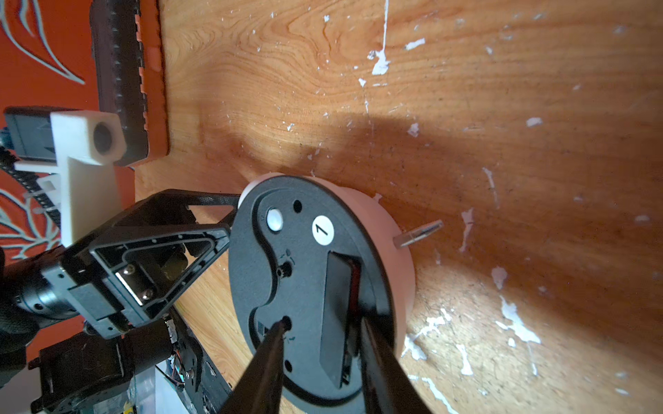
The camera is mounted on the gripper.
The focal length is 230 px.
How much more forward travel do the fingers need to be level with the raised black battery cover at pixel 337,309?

The raised black battery cover at pixel 337,309: 1.0 centimetres.

